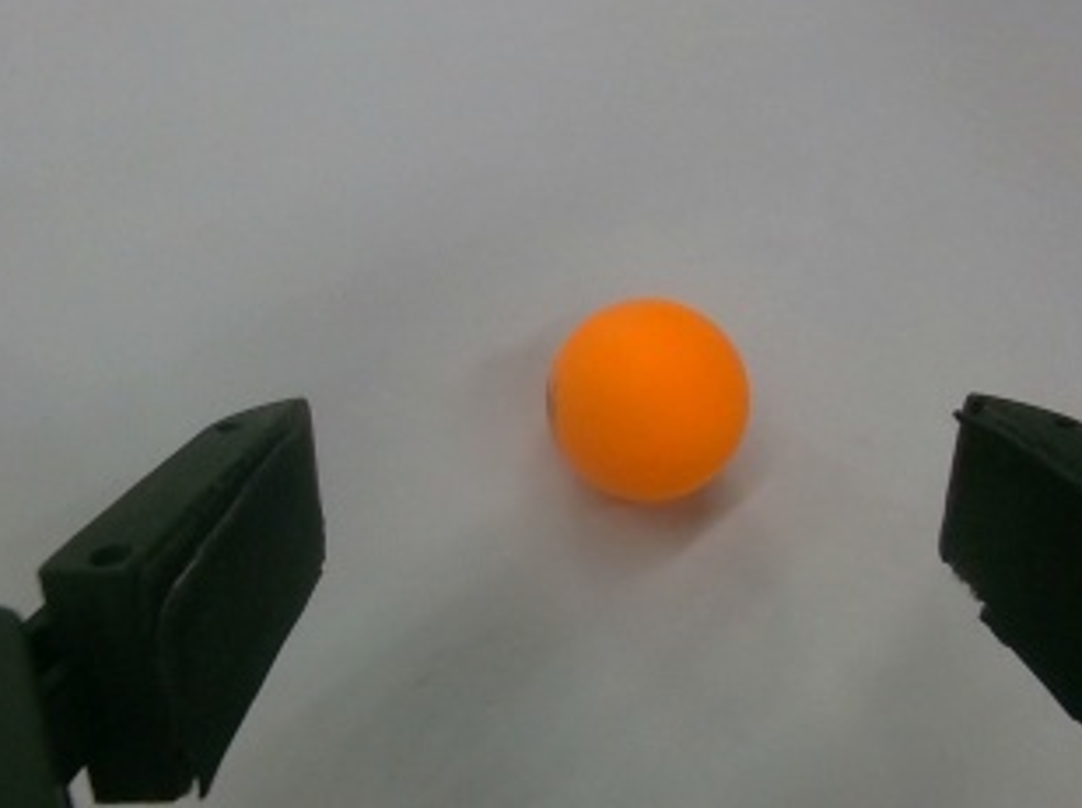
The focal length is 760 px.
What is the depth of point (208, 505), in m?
0.065
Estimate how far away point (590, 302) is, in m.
0.193
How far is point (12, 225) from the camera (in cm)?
18.6
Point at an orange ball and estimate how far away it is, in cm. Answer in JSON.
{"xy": [649, 400], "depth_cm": 13.7}
